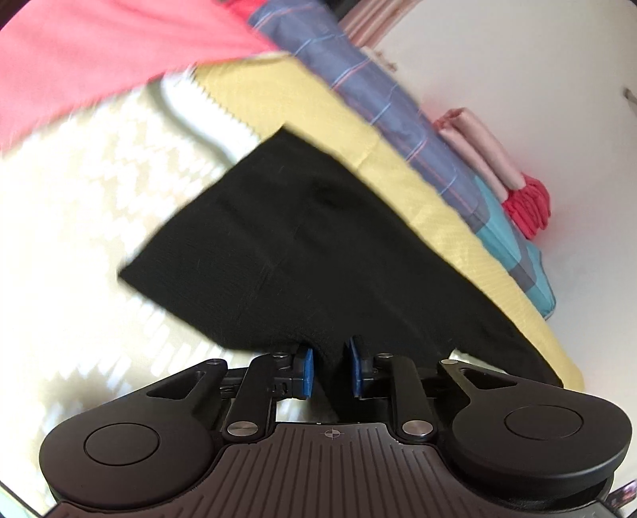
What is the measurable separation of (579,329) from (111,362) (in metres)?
1.495

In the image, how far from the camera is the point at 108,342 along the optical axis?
0.105 m

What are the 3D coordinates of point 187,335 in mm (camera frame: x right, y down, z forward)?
(-71, 33, 134)

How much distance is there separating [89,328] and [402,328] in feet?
0.773

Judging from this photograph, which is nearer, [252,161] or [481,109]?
[252,161]

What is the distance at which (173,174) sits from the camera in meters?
0.190

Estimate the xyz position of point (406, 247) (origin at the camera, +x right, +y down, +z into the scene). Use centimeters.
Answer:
(8.9, -2.5, 34.1)

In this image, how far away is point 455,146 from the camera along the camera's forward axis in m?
1.143

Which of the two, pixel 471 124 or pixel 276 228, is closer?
pixel 276 228

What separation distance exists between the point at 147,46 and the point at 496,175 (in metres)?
1.417

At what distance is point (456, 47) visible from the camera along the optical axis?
106.1 cm

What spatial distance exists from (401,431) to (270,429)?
0.102 ft

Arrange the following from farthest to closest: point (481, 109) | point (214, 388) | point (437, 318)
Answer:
point (481, 109) > point (437, 318) > point (214, 388)

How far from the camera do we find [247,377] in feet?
0.282

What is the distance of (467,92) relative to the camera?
3.924 feet

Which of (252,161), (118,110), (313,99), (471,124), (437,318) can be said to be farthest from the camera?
(471,124)

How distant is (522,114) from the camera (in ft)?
3.806

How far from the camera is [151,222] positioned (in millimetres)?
156

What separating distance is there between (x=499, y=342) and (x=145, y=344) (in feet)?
1.471

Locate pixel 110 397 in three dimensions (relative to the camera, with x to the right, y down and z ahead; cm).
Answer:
(-9.5, 5.6, 9.4)

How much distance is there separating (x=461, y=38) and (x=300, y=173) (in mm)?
1446

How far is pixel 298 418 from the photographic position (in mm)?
143

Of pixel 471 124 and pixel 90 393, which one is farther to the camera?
pixel 471 124
